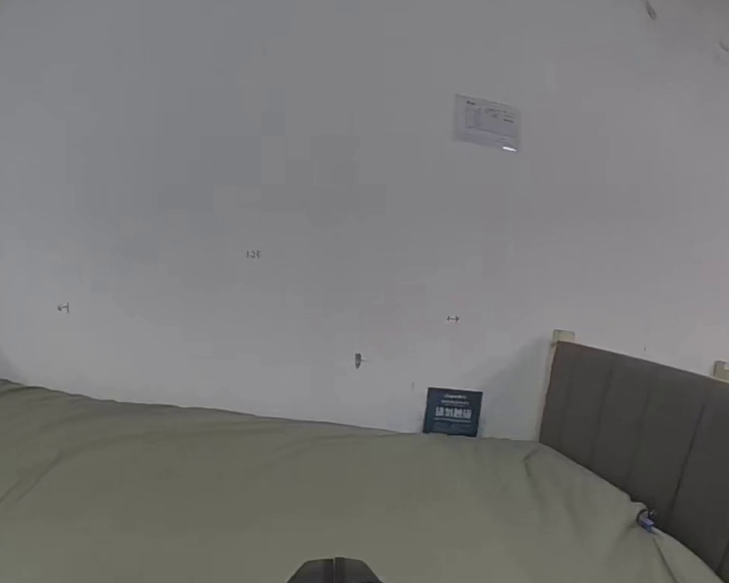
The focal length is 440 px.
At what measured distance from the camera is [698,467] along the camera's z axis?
0.56m

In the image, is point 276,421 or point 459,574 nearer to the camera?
point 459,574

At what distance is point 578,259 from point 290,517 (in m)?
1.19

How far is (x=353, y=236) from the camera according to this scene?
4.249 feet

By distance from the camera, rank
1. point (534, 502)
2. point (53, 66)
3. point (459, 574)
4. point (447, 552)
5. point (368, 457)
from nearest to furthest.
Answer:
point (459, 574) → point (447, 552) → point (534, 502) → point (368, 457) → point (53, 66)

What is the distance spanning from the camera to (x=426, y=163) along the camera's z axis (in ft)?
4.31

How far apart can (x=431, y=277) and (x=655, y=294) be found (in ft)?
2.75

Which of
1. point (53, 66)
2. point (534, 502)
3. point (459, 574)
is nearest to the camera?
point (459, 574)

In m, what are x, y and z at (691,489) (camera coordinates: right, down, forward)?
(0.575, 0.303, 0.560)

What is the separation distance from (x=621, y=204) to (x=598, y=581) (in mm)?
1266

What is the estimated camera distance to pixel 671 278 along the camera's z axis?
53.46 inches

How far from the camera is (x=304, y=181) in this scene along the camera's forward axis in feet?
4.23

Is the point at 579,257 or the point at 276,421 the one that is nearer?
the point at 276,421

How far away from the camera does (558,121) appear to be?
1344 millimetres

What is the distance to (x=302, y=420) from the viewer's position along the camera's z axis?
117.4cm

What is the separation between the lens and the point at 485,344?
1.31 metres

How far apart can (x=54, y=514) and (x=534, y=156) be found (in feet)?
5.05

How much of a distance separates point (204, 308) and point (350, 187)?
569 mm

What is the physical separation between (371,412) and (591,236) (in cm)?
93.4

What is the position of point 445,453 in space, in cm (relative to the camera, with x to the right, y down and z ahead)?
(20.2, 38.8, 99.6)

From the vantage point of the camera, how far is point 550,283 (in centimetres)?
132.9

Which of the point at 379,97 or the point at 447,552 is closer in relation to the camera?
the point at 447,552

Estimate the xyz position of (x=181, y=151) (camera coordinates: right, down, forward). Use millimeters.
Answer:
(-559, -461, 1267)
